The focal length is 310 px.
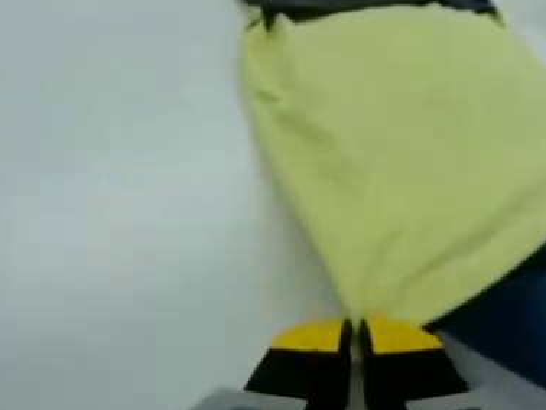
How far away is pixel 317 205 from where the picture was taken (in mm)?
172

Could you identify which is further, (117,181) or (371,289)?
(117,181)

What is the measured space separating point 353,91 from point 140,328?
20.5cm

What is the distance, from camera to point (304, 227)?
17.7 cm

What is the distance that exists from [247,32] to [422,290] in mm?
213

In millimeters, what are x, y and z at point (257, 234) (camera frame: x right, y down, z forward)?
(-9, 17, 181)

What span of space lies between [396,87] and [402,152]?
58 mm

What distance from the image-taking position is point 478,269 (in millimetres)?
149

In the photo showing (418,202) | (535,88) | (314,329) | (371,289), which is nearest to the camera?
(314,329)

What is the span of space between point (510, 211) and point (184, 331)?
22.3 cm

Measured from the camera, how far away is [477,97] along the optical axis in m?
0.202

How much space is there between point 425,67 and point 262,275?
0.667 feet

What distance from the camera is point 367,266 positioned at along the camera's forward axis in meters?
0.151

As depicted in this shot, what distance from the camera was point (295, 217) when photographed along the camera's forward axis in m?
0.183

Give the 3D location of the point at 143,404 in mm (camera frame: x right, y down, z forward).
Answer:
(-90, 122, 150)

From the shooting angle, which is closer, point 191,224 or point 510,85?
point 191,224

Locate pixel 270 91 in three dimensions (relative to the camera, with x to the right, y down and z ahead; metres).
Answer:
(-0.004, -0.073, 0.192)

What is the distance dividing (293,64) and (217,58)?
0.059m

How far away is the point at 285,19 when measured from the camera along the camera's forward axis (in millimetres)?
207

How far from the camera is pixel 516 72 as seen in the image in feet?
0.711

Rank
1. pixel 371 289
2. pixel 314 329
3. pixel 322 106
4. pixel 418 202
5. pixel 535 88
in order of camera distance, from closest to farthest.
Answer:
pixel 314 329 → pixel 371 289 → pixel 418 202 → pixel 322 106 → pixel 535 88

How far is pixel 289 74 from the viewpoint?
0.195m

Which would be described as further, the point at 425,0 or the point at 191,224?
the point at 425,0
